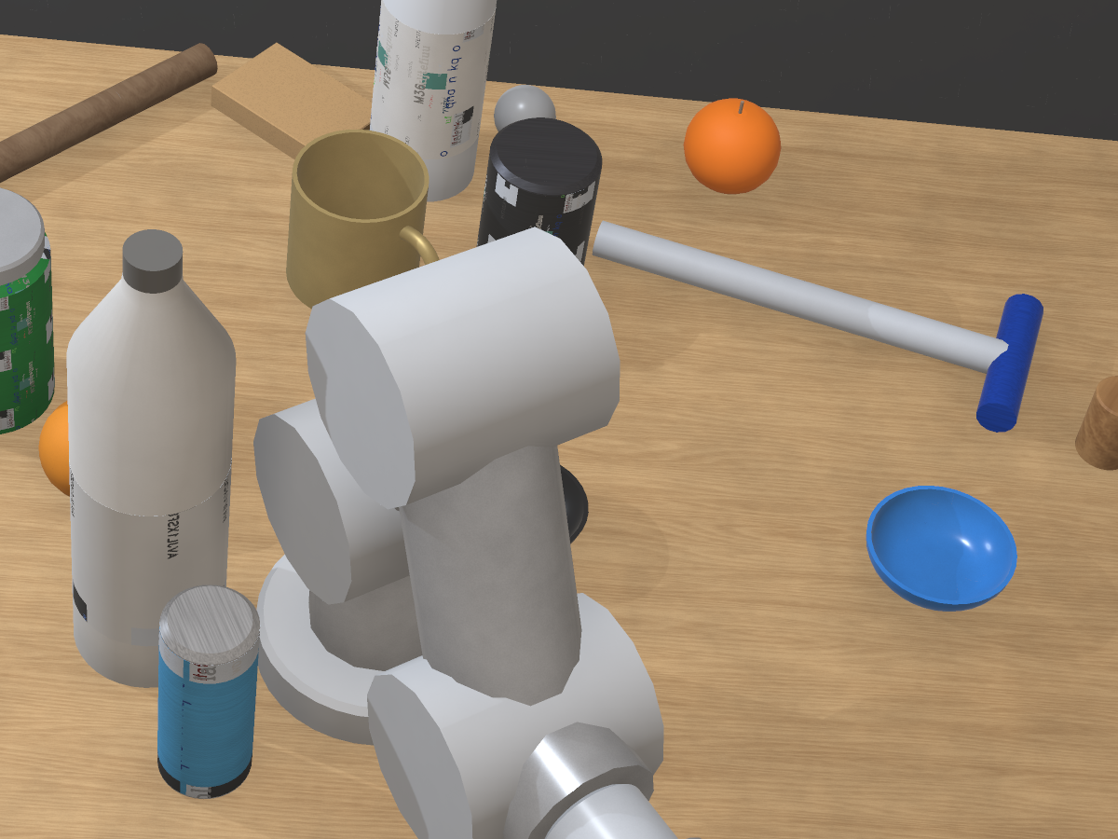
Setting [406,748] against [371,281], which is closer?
[406,748]

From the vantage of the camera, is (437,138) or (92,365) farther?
(437,138)

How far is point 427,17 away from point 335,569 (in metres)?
0.457

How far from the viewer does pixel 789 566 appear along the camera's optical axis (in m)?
1.623

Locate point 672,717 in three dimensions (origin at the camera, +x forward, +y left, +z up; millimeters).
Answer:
(1533, -67, -176)

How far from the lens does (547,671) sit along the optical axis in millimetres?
1333

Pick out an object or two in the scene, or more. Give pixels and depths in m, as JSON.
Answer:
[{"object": "bottle", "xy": [146, 457], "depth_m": 1.352}, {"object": "hammer", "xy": [852, 314], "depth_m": 1.750}]

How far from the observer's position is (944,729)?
155.2cm

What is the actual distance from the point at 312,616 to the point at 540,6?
772 millimetres

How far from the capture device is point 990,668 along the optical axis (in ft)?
5.208

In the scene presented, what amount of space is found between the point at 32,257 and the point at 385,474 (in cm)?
35.5

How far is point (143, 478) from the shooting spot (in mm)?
1365

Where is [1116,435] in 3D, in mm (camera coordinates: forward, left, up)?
(1685, -362, -11)

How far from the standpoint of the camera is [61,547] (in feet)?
5.126

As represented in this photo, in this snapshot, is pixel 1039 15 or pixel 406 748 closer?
pixel 406 748

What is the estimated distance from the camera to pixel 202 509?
1403 mm

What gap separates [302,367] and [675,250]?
0.272m

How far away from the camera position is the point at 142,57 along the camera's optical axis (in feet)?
6.133
